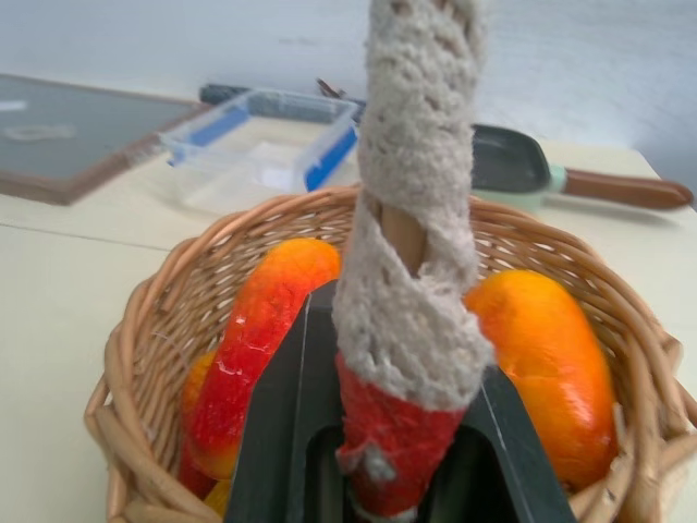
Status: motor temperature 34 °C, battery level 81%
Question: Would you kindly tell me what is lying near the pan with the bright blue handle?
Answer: The pan's handle is brown, not blue.

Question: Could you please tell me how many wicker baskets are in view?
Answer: One basket

Question: Would you say the surface at x=639, y=321 lies more than 30 centimetres from where the camera is?
Answer: no

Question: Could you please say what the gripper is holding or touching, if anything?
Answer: The gripper appears to be holding a stick-like object wrapped in whitish, net-like material with a red section at its lower end.

Question: How much depth separates the surface at x=199, y=378 from the surface at x=68, y=252? (Unit: cm)
Answer: 17.2 centimetres

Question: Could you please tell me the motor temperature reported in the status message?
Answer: 34 °C

